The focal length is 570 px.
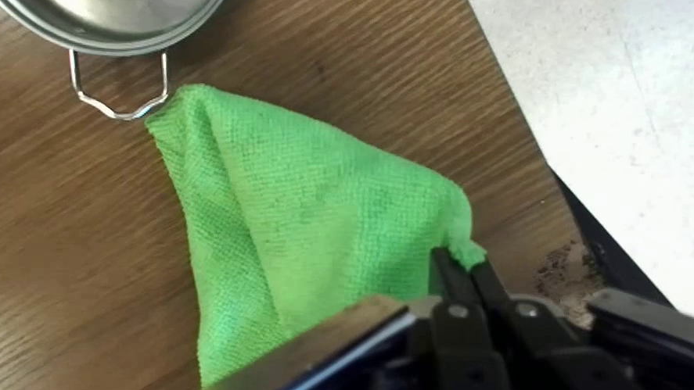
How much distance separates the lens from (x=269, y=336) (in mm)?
237

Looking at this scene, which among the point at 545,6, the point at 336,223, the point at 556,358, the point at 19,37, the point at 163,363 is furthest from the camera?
the point at 545,6

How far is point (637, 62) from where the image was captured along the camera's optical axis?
1.010m

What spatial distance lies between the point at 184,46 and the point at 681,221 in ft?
3.707

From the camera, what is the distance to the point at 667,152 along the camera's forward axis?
1.061 m

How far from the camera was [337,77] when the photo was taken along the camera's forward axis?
0.814ft

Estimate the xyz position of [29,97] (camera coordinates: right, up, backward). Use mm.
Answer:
(-129, 40, -243)

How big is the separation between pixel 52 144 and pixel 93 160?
0.057 feet

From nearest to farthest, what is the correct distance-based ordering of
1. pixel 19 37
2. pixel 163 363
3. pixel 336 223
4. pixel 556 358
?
pixel 556 358
pixel 336 223
pixel 19 37
pixel 163 363

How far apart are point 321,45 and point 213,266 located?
102 millimetres

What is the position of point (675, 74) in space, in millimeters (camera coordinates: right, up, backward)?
(590, 216, -1022)

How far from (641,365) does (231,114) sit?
0.150 meters

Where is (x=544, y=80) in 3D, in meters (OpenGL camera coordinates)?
(0.347, 0.202, -1.007)

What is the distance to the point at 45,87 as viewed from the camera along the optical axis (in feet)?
0.794

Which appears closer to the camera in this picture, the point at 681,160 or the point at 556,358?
the point at 556,358

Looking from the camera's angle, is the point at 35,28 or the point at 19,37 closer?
the point at 35,28

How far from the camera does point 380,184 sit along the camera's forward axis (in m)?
0.182

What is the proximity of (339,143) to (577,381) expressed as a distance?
122mm

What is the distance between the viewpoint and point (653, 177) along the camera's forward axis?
1.071 m

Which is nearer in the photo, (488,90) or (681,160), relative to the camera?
(488,90)

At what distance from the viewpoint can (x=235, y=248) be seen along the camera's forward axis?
9.18 inches

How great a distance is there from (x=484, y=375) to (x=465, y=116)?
0.578 ft

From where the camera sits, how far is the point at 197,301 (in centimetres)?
26.8
